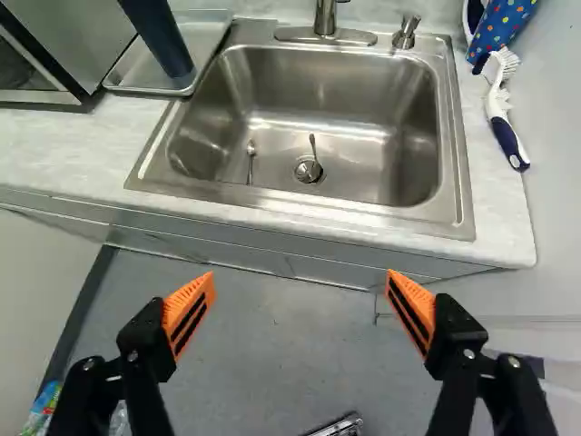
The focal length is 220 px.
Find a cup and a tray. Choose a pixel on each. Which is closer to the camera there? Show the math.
Cup: pixel (162, 41), depth ≈ 45.5 cm
Tray: pixel (203, 38), depth ≈ 58.1 cm
Compare the depths: 45.5 < 58.1
Answer: cup
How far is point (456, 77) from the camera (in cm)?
49.0
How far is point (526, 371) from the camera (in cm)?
9.3
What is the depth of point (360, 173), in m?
0.663
